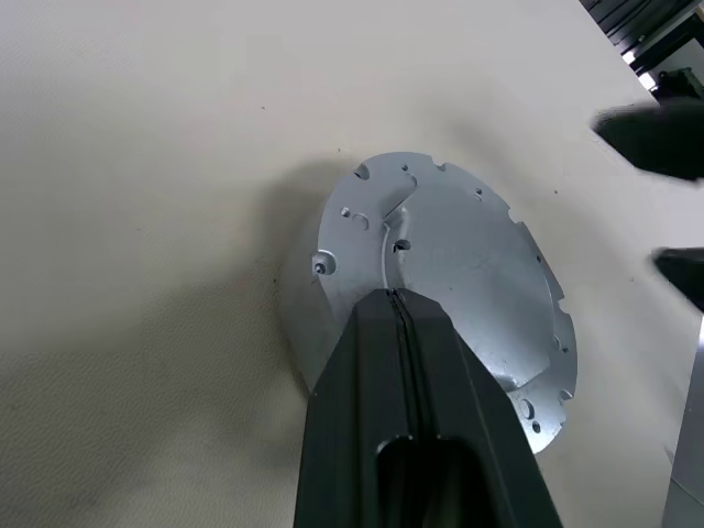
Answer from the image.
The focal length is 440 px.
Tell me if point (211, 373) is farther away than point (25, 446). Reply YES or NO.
YES
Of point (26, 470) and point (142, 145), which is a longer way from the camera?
Point (142, 145)
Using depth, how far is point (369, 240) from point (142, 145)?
7.2 cm
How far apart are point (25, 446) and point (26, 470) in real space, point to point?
0.5 cm
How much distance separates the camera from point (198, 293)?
11.6 cm
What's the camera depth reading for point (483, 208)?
14.0 cm
